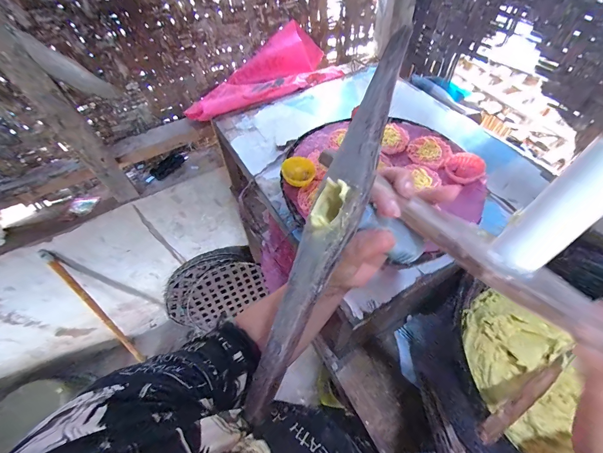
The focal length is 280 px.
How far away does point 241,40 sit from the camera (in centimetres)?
84.9

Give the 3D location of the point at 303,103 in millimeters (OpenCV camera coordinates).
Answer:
(6, -323, 743)

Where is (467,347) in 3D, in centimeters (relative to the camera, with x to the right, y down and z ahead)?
(31.5, 22.9, 53.8)

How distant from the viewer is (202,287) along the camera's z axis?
3.978 ft

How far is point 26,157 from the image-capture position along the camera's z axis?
0.760 m

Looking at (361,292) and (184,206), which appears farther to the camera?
(184,206)

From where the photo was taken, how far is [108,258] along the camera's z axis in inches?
37.51

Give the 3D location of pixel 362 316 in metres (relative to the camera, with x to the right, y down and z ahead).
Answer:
(0.089, 0.131, 0.413)

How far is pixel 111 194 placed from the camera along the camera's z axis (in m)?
0.847

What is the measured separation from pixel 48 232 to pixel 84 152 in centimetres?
29.7

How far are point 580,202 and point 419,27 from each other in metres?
1.027

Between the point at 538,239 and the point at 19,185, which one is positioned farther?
the point at 19,185

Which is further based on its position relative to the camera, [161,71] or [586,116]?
[161,71]

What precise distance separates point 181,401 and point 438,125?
2.482 feet

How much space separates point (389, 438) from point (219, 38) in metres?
1.047

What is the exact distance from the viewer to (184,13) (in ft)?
2.387

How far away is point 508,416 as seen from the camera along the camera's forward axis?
40.6 cm

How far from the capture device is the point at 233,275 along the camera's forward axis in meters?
1.242

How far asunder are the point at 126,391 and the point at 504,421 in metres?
0.485

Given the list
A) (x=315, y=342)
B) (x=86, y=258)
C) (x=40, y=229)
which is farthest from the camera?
(x=86, y=258)

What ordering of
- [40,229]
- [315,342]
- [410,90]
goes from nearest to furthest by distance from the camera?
1. [315,342]
2. [410,90]
3. [40,229]

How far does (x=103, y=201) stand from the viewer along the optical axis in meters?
0.835

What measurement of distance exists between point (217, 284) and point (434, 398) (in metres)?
0.928
